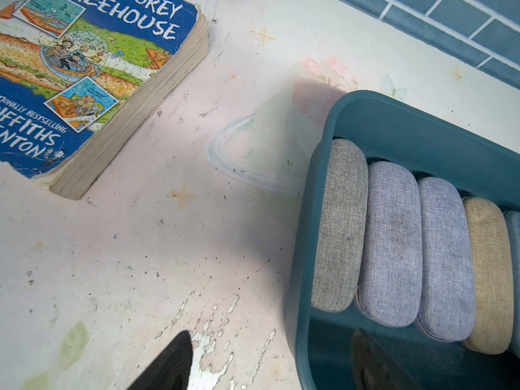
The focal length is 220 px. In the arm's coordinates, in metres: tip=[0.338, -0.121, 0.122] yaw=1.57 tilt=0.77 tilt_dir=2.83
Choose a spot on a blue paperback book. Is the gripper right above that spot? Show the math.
Blue paperback book: pixel (68, 85)
Spot straight below the gripper: (237, 296)
Offset right in the image: about -0.144 m
Offset up in the image: about 0.158 m
Image right, in the arm's axes = (cos(yaw), sin(yaw)) = (cos(1.57), sin(1.57)) = (0.001, 1.000)
Image up, in the arm's axes = (-sin(yaw), cos(yaw)) = (-1.000, 0.001)
Move = offset right * image right + offset up * image up = -0.144 * (0.001, 1.000) + 0.158 * (-1.000, 0.001) = (-0.158, -0.144) m
New position = tip + move = (0.338, -0.121) + (-0.158, -0.144) = (0.180, -0.265) m
Length of the move = sqrt((-0.158)^2 + (-0.144)^2) = 0.214 m
Lined up (within 0.02 m)? 0.214 >= 0.02, so no
